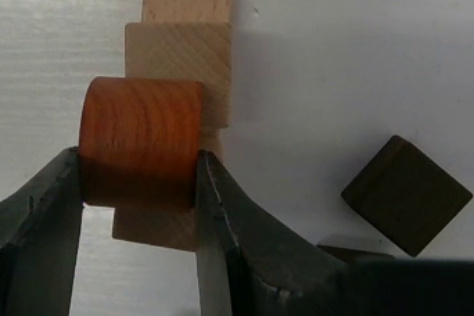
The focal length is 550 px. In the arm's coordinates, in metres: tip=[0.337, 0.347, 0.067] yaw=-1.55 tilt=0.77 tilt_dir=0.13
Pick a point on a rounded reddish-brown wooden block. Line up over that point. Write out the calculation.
Rounded reddish-brown wooden block: pixel (139, 128)
Spot straight below the gripper: (138, 164)
Error right in the picture ≈ 0.001 m
Error up in the picture ≈ 0.011 m
Picture right, in the arm's axes = (cos(yaw), sin(yaw)) = (cos(-1.55), sin(-1.55)) = (0.021, -1.000)
Picture up, in the arm's axes = (-sin(yaw), cos(yaw)) = (1.000, 0.021)
Move = error right × picture right + error up × picture up = 0.001 × (0.021, -1.000) + 0.011 × (1.000, 0.021) = (0.011, -0.001) m
Goal = tip + move = (0.337, 0.347) + (0.011, -0.001) = (0.348, 0.346) m
Distance to move = √(0.011² + (-0.001)²) = 0.011 m
Lined up already (within 0.02 m)? 0.011 < 0.02, so yes
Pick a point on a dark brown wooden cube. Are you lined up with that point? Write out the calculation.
Dark brown wooden cube: pixel (404, 193)
Spot straight below the gripper: (138, 164)
Error right in the picture ≈ 0.085 m
Error up in the picture ≈ -0.018 m
Picture right, in the arm's axes = (cos(yaw), sin(yaw)) = (cos(-1.55), sin(-1.55)) = (0.021, -1.000)
Picture up, in the arm's axes = (-sin(yaw), cos(yaw)) = (1.000, 0.021)
Move = error right × picture right + error up × picture up = 0.085 × (0.021, -1.000) + (-0.018) × (1.000, 0.021) = (-0.016, -0.085) m
Goal = tip + move = (0.337, 0.347) + (-0.016, -0.085) = (0.321, 0.262) m
Distance to move = √((-0.016)² + (-0.085)²) = 0.086 m
Lined up (within 0.02 m)? 0.086 ≥ 0.02, so no
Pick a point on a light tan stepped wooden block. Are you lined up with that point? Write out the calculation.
Light tan stepped wooden block: pixel (182, 51)
Spot straight below the gripper: (138, 164)
Error right in the picture ≈ 0.012 m
Error up in the picture ≈ 0.031 m
Picture right, in the arm's axes = (cos(yaw), sin(yaw)) = (cos(-1.55), sin(-1.55)) = (0.021, -1.000)
Picture up, in the arm's axes = (-sin(yaw), cos(yaw)) = (1.000, 0.021)
Move = error right × picture right + error up × picture up = 0.012 × (0.021, -1.000) + 0.031 × (1.000, 0.021) = (0.031, -0.011) m
Goal = tip + move = (0.337, 0.347) + (0.031, -0.011) = (0.368, 0.336) m
Distance to move = √(0.031² + (-0.011)²) = 0.033 m
Lined up (within 0.02 m)? 0.033 ≥ 0.02, so no
